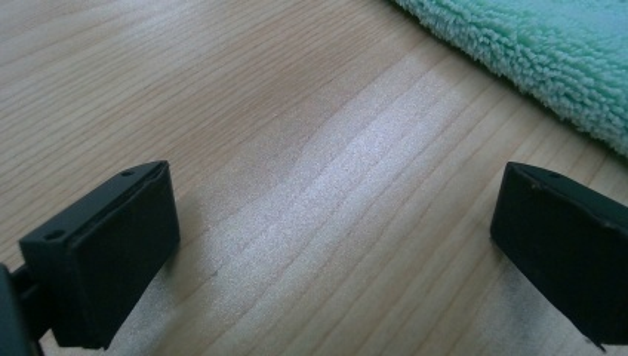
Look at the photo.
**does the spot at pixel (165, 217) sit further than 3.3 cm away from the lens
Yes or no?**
Yes.

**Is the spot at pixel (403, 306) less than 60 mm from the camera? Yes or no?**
No.

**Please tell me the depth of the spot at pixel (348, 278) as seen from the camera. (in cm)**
9.2 cm.

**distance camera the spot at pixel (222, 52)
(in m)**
0.123 m.

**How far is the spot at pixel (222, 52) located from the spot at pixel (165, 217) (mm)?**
73 mm.

